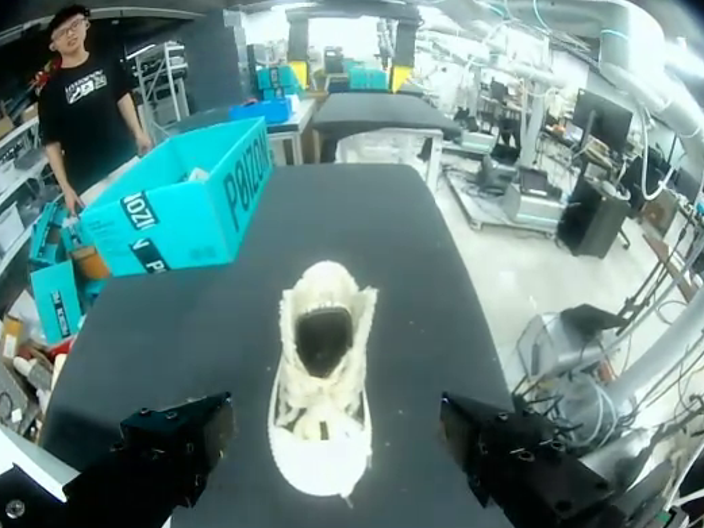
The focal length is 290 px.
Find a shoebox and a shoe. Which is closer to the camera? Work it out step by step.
Shoebox: pixel (180, 208), depth ≈ 35.7 cm
Shoe: pixel (320, 430), depth ≈ 21.3 cm
Compare the depths: 21.3 < 35.7
Closer: shoe
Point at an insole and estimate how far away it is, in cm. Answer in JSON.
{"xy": [323, 330], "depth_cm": 26.0}
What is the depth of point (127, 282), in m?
0.435
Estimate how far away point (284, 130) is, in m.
1.234
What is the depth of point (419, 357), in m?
0.325
